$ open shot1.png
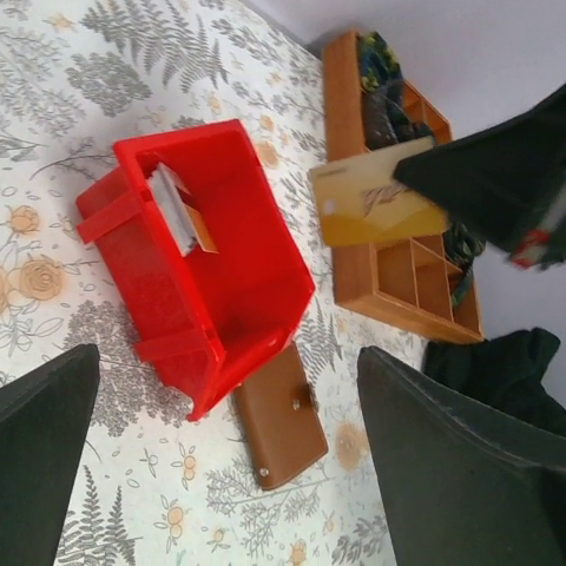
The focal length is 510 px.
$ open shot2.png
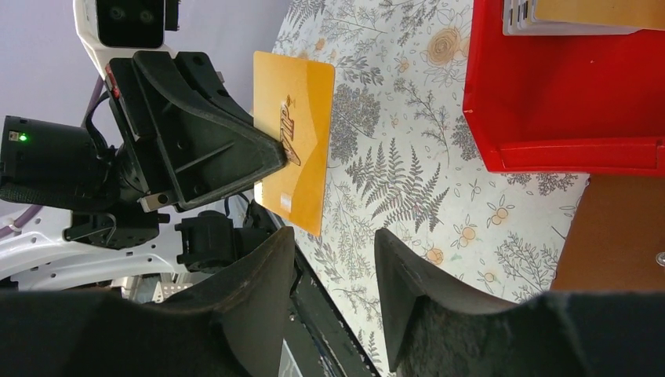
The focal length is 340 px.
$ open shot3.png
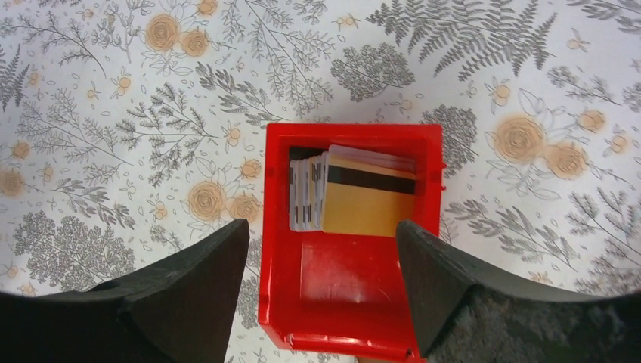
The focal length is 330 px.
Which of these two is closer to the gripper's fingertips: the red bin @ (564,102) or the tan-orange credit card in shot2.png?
tan-orange credit card
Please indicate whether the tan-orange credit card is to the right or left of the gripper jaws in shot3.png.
right
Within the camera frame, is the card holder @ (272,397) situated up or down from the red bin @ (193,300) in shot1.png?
down
